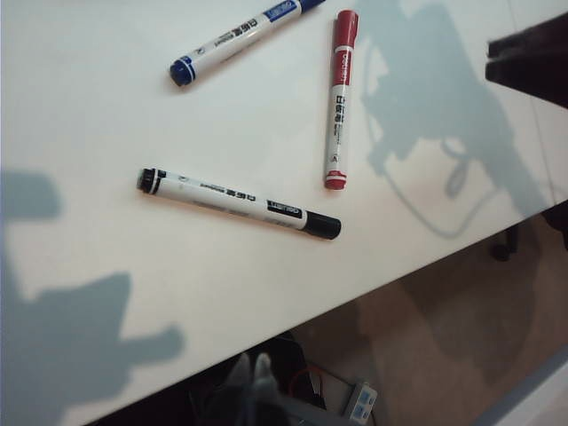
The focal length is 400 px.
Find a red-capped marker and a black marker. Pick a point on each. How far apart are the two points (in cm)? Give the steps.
Red-capped marker: pixel (348, 19), depth ≈ 32.2 cm
Black marker: pixel (158, 182), depth ≈ 24.0 cm
Offset across the image ≈ 18.4 cm
Depth offset = 32.2 - 24.0 = 8.2 cm
Distance = sqrt(offset across the image^2 + depth offset^2) = sqrt(18.4^2 + 8.2^2) = 20.1 cm
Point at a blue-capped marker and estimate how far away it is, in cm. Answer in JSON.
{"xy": [227, 44], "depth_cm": 27.1}
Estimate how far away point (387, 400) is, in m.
1.339
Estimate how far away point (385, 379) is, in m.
1.344
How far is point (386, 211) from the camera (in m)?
0.344
